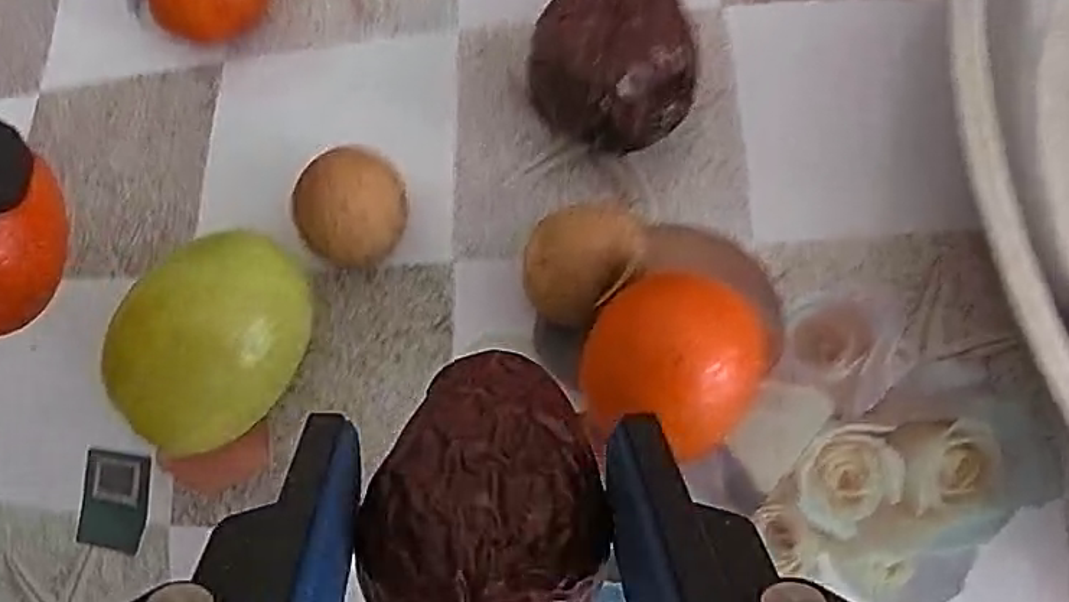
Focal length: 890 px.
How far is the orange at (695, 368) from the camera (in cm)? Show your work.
True size ~ 3.2 cm
Edges: (589, 332), (756, 389)
Size in the image = sqrt((756 - 589)**2 + (389 - 332)**2) = 176 px
Distance = focal length * true size / size in the image = 890 * 3.2 / 176 = 16.2 cm
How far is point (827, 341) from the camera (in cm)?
17.4
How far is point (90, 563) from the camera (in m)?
0.190
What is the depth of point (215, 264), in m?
0.175
